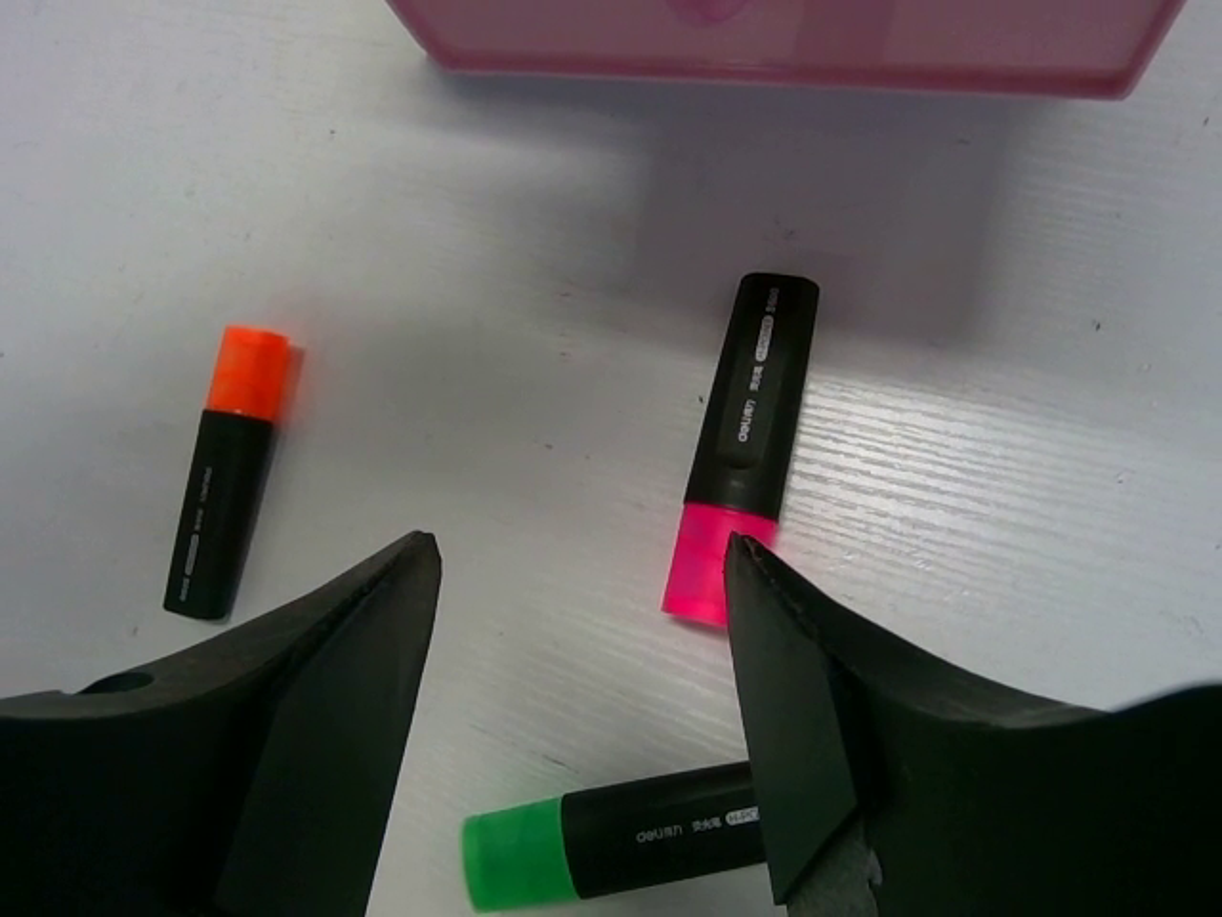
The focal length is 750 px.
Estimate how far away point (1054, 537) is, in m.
0.20
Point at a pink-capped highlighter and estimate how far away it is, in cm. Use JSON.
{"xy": [739, 467], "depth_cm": 21.0}
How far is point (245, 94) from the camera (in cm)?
31.4
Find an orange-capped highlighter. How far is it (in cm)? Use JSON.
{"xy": [235, 438], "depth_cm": 26.4}
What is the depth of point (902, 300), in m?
0.22
